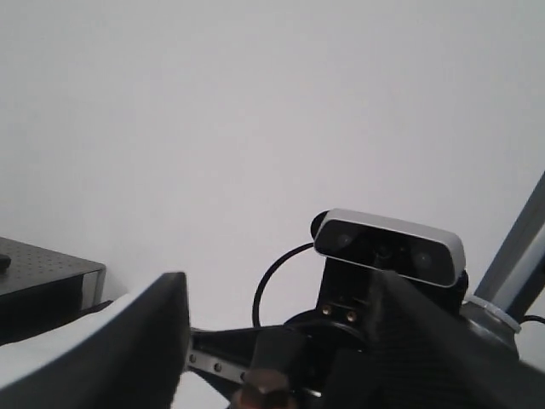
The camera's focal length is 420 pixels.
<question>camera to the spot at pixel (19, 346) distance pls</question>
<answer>56.4 centimeters or so.</answer>
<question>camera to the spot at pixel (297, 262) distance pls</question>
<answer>73.3 centimeters or so.</answer>
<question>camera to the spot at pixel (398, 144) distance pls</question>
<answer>70.1 centimeters or so.</answer>
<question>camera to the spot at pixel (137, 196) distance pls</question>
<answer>80.3 centimeters or so.</answer>
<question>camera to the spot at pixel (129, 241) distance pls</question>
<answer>80.8 centimeters or so.</answer>
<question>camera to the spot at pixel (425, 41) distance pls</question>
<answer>69.2 centimeters or so.</answer>
